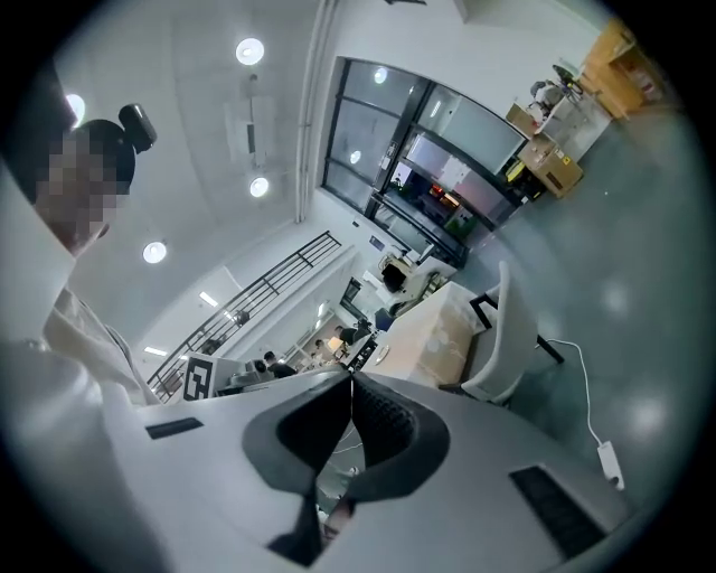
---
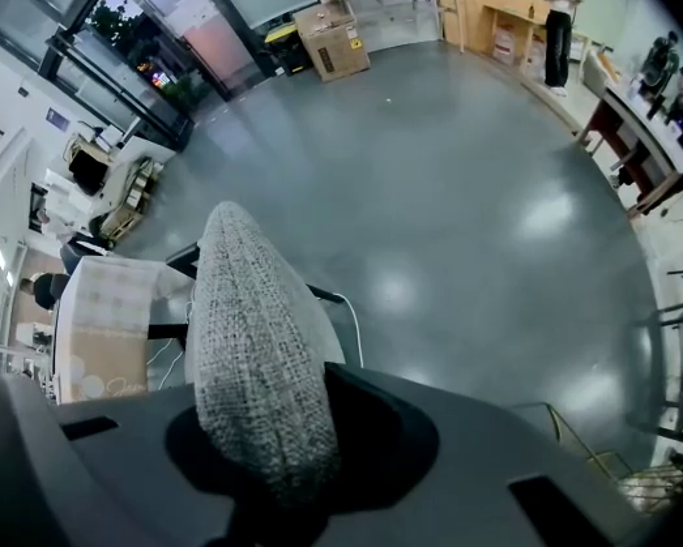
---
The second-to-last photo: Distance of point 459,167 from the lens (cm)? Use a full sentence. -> The picture puts point 459,167 at a depth of 242 cm.
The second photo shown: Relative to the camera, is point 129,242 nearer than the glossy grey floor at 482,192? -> no
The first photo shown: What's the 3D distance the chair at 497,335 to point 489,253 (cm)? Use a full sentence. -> The distance from the chair at 497,335 to point 489,253 is 288 cm.
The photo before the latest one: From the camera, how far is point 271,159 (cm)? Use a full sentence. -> The range from the camera to point 271,159 is 374 cm.
